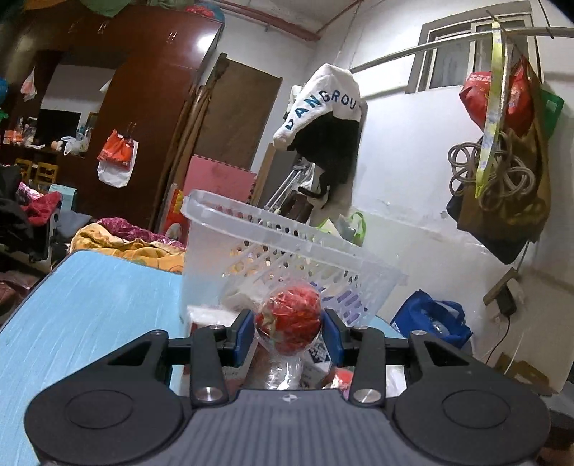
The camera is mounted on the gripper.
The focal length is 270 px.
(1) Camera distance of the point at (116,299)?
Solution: Approximately 24.5 cm
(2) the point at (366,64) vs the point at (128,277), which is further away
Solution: The point at (366,64)
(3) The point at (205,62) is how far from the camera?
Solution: Approximately 199.8 cm
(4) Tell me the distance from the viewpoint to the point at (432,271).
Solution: Approximately 84.9 cm
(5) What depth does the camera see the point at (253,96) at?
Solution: Approximately 253.9 cm
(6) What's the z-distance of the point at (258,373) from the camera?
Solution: Approximately 18.5 cm
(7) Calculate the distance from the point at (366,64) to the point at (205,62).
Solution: Approximately 168.0 cm
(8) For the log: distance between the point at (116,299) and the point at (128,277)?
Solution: Approximately 6.4 cm
